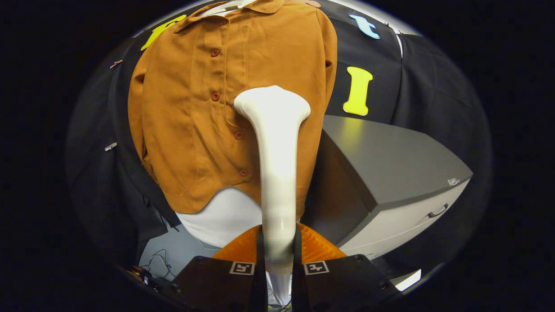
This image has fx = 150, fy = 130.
In three-dimensional space, how far apart are point (317, 57) and the white garment steamer at (276, 167)?
(1) 8.4 inches
(2) 2.0 inches
(3) 17.4 inches
(4) 4.0 inches

1

Estimate depth: point (353, 95).
(1) 36.2 inches
(2) 24.3 inches

2

What is the distance between the camera and the white garment steamer at (276, 167)?
(1) 18.2 inches
(2) 9.5 inches
(3) 5.0 inches
(4) 34.8 inches

3

Of the two, point (357, 218) and point (193, 167), which one is farther back?
(1) point (357, 218)
(2) point (193, 167)

2

